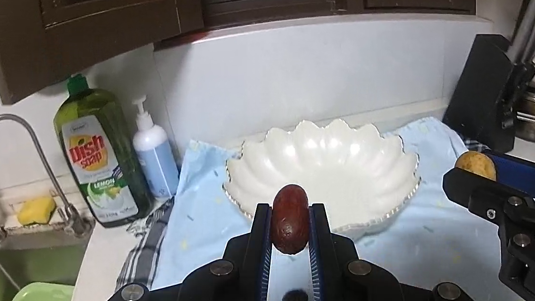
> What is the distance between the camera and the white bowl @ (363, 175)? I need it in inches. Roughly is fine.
19in
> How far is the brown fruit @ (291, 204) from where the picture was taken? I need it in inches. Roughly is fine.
4in
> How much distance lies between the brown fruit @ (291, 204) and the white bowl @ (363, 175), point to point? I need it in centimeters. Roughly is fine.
38cm
